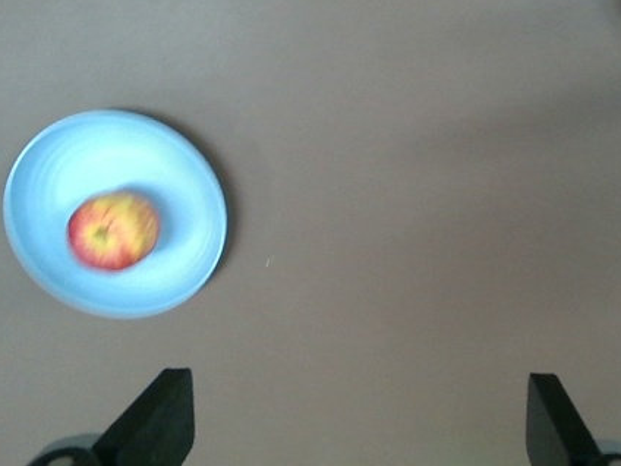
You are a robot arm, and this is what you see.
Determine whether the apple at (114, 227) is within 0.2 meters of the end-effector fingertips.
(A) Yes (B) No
B
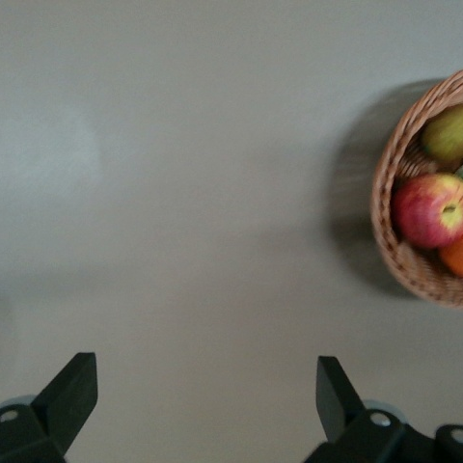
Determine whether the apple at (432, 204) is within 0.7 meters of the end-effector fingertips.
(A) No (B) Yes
B
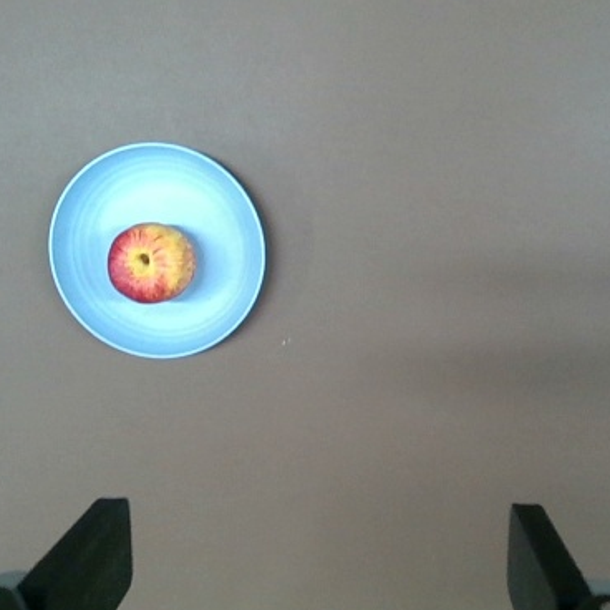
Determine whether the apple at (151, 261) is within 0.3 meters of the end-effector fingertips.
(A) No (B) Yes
A
